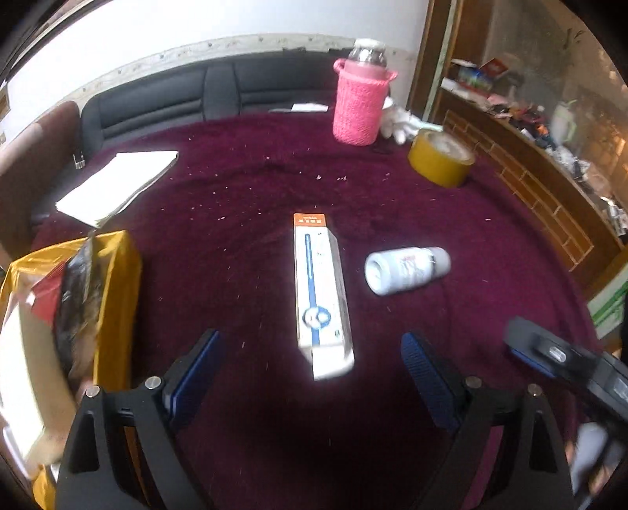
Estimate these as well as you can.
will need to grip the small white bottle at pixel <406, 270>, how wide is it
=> approx. 1.4 inches
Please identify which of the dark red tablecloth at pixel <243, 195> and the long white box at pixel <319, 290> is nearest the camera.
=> the long white box
